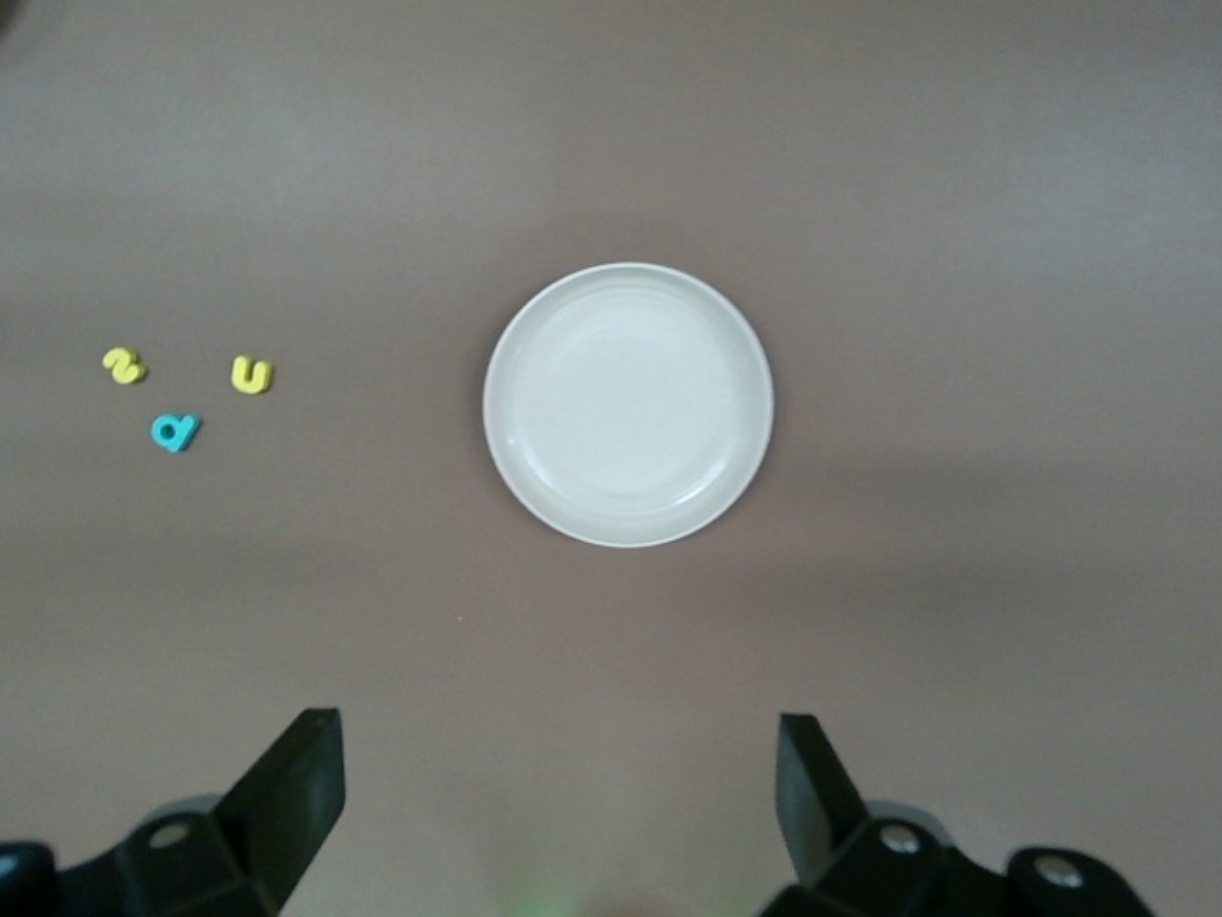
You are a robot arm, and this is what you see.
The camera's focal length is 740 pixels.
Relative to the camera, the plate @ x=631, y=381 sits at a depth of 52.5 cm.
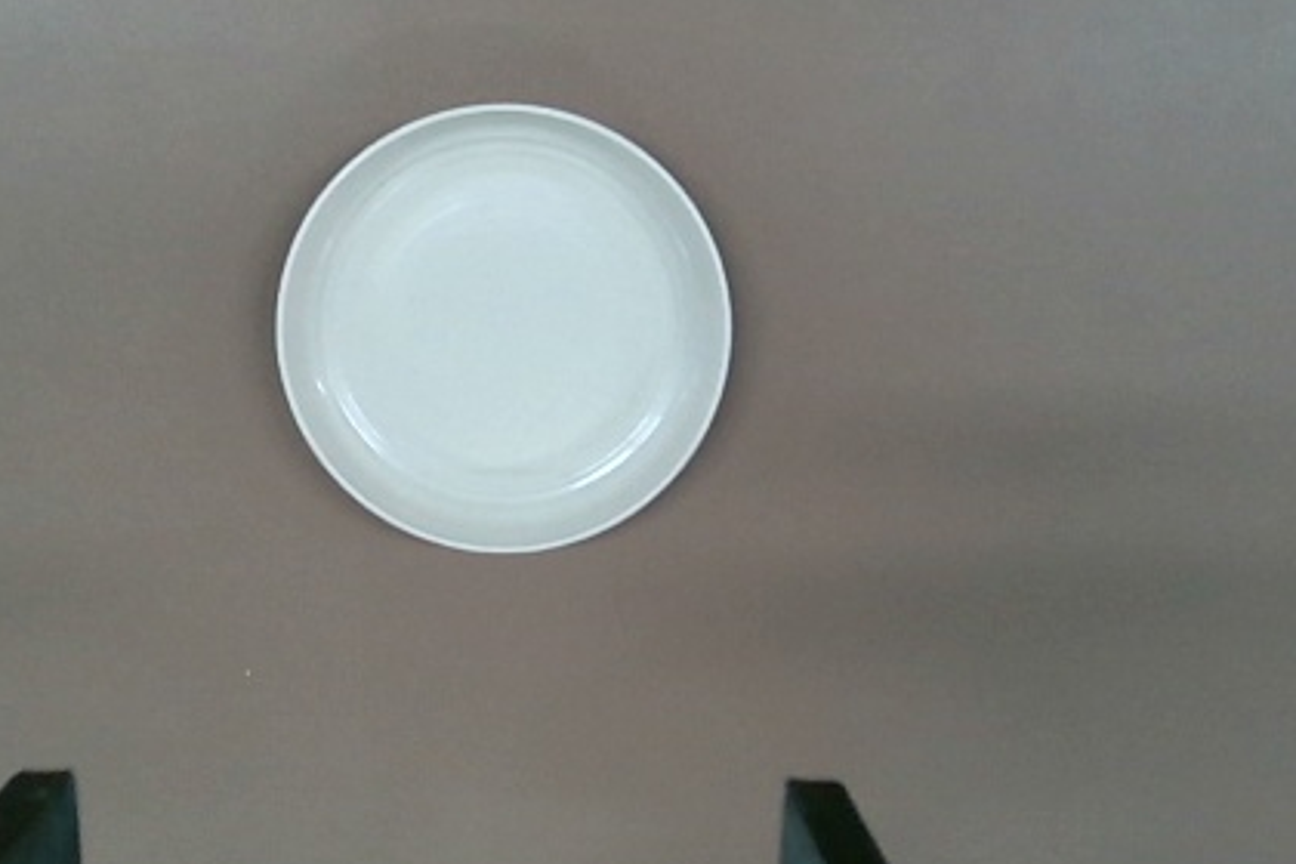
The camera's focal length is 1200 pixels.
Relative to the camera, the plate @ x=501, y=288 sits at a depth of 53.7 cm.
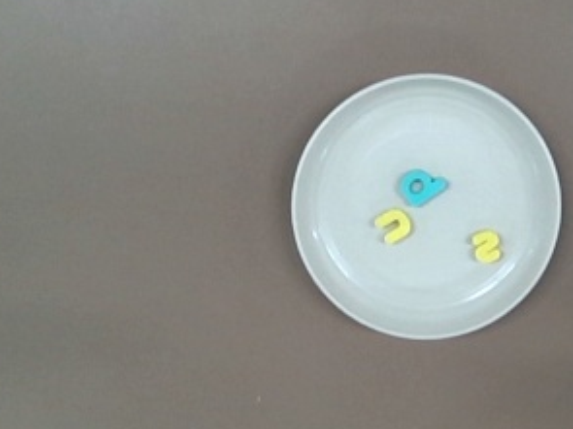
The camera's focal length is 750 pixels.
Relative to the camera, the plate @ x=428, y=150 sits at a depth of 56.5 cm.
